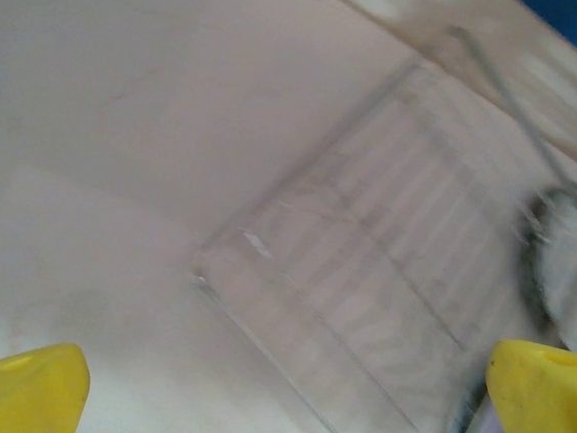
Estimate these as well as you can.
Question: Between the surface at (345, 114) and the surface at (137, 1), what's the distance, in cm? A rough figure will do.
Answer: approx. 25 cm

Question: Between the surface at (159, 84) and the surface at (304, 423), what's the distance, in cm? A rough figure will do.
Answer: approx. 36 cm

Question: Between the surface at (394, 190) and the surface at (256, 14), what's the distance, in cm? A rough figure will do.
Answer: approx. 26 cm

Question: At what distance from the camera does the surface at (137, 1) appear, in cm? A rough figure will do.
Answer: approx. 39 cm

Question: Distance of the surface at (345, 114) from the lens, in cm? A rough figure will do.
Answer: approx. 48 cm

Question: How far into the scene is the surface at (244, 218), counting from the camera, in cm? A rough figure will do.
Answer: approx. 40 cm

